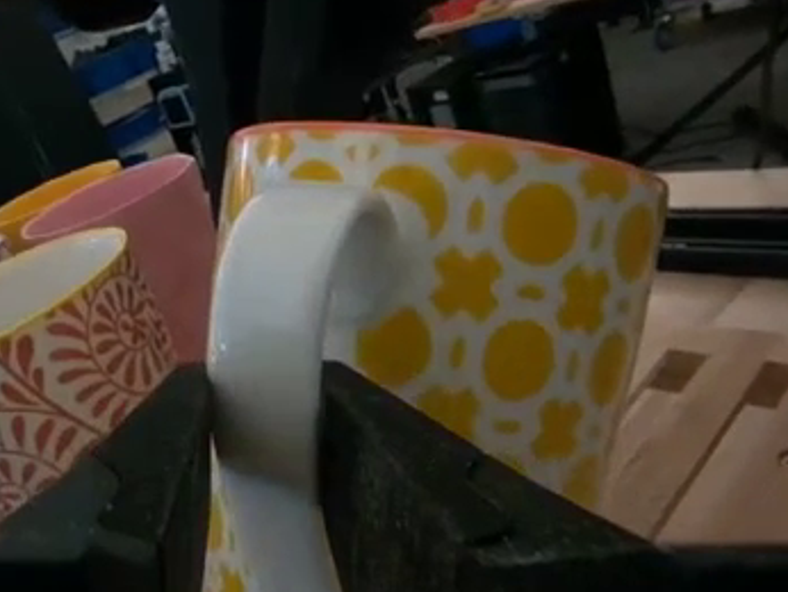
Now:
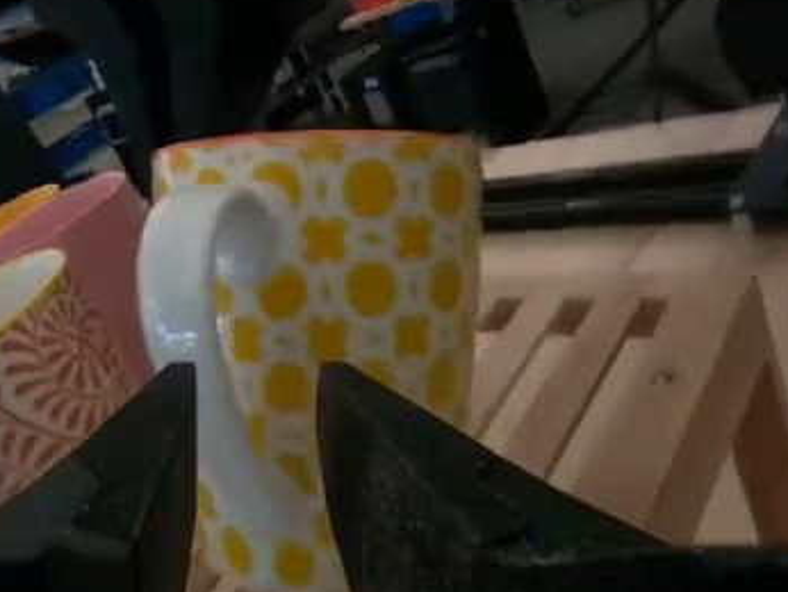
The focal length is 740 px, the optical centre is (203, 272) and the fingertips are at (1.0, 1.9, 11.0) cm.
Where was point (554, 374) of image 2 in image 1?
[656, 434]
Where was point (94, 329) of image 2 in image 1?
[151, 320]
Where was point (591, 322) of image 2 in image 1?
[701, 380]
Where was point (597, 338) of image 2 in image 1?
[710, 400]
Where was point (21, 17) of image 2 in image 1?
out of view
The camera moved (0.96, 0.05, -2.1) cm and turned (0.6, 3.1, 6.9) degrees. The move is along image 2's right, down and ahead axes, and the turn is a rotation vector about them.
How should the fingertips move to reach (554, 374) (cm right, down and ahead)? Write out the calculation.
Match in image 1: (656, 434)
Lens distortion: small
With the camera's turn undone = (656, 434) rotated by (-0.6, -3.1, -6.9) degrees = (619, 385)
Shift in x = 619 - 554 = 65 px
Pixels from centre = 619 - 203 = 416 px
Depth = (focal length * move right - pixels from centre * move ahead) / shift = (740 * 0.96 - 416 * (-2.1)) / 65 = (710.4 - (-873.6)) / 65 = 1584 / 65 = 24.4 cm
Right of the camera = (x - centre x) * depth / focal length = (554 - 203) * 24.4 / 740 = 11.6 cm
Down from the camera = (y - centre y) * depth / focal length = (374 - 272) * 24.4 / 740 = 3.4 cm
From the fingertips = (right, down, depth) - fingertips = (11.6, 3.4, 24.4) - (1.0, 1.9, 11.0) = (10.6, 1.5, 13.4) cm
Would the fingertips close on that exact spot? no
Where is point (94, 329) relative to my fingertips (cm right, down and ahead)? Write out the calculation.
Match in image 1: (151, 320)
Lens distortion: small
With the camera's turn undone = (151, 320) rotated by (-0.6, -3.1, -6.9) degrees = (117, 336)
Shift in x = 117 - 94 = 23 px
Pixels from centre = 117 - 203 = -86 px
Depth = (focal length * move right - pixels from centre * move ahead) / shift = (740 * 0.96 - (-86) * (-2.1)) / 23 = (710.4 - 180.6) / 23 = 529.8 / 23 = 23.0 cm
Right of the camera = (x - centre x) * depth / focal length = (94 - 203) * 23.0 / 740 = -3.4 cm
Down from the camera = (y - centre y) * depth / focal length = (329 - 272) * 23.0 / 740 = 1.8 cm
From the fingertips = (right, down, depth) - fingertips = (-3.4, 1.8, 23.0) - (1.0, 1.9, 11.0) = (-4.4, -0.1, 12.0) cm
Would the fingertips close on that exact spot? no
